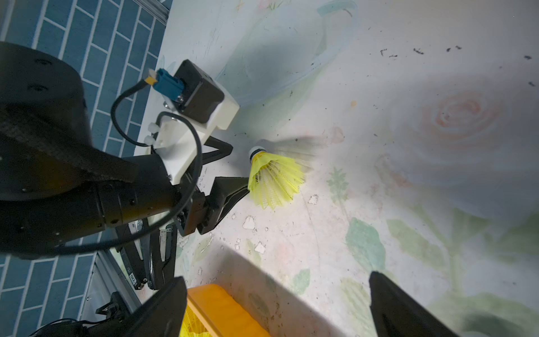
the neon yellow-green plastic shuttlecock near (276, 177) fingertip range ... 15 centimetres
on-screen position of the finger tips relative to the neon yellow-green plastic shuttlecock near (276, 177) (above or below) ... below
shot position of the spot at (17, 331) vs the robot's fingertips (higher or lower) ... lower
